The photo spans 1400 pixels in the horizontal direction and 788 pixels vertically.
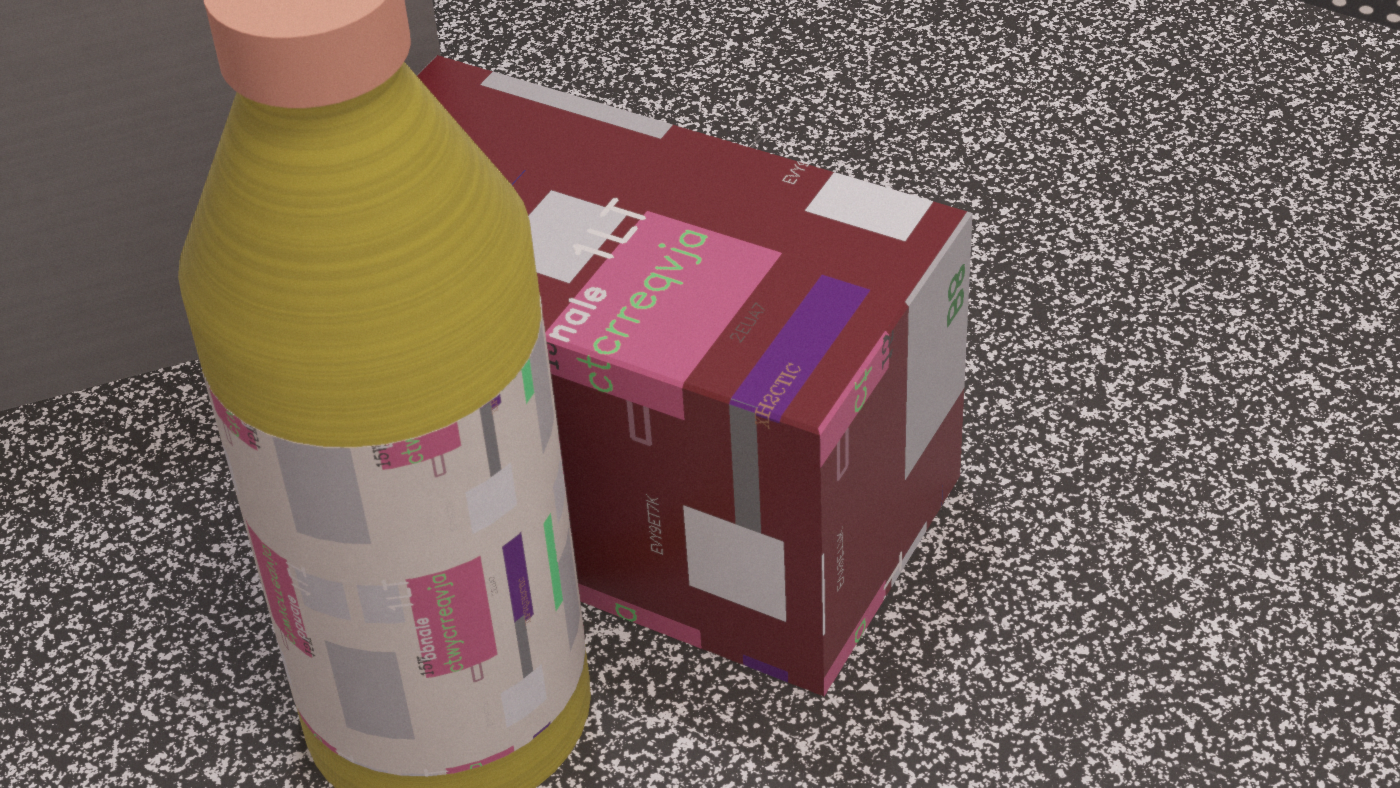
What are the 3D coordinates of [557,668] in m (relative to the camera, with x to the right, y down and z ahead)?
(-0.028, 0.053, 0.441)

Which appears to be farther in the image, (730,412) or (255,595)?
(255,595)

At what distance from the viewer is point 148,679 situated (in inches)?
18.87

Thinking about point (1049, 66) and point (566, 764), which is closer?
point (566, 764)

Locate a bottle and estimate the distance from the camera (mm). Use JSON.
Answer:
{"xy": [385, 407], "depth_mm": 370}

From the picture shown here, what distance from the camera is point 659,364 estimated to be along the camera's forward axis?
427mm

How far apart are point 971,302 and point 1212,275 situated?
6.0 cm

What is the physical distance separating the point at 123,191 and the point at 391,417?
16.7cm

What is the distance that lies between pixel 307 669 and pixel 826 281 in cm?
12.4

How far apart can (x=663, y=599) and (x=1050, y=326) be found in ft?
0.428

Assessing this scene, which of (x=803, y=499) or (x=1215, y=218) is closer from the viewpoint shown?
(x=803, y=499)

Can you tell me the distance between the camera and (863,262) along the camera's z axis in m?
0.445

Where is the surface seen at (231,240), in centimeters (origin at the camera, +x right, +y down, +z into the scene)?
(-7.5, -2.5, 36.3)

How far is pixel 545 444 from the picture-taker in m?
0.406

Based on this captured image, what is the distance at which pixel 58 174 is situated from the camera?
0.502 metres

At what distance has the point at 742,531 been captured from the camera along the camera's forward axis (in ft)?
1.454

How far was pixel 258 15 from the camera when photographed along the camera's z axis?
0.341m

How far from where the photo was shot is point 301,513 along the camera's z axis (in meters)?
0.391
